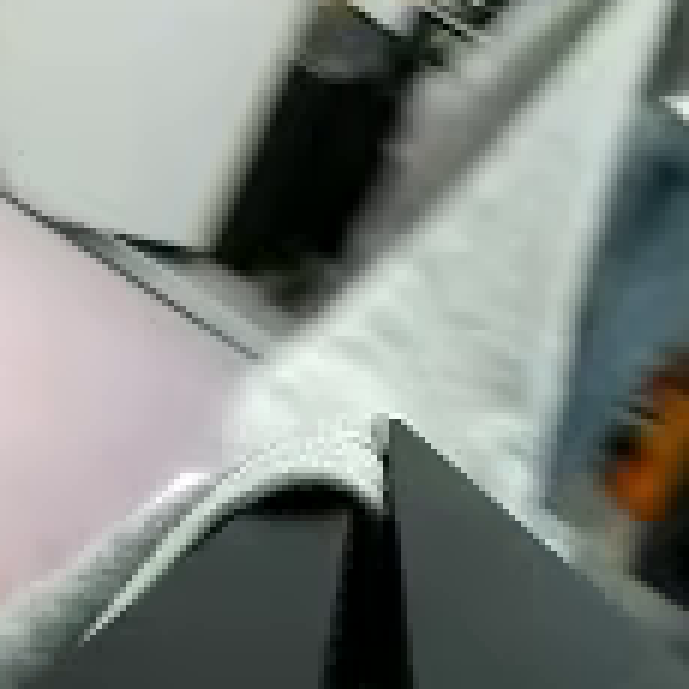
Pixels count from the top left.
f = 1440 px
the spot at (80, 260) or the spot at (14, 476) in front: the spot at (14, 476)
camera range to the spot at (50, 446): 107 centimetres
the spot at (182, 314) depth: 131 centimetres
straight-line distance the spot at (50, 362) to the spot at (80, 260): 17 centimetres
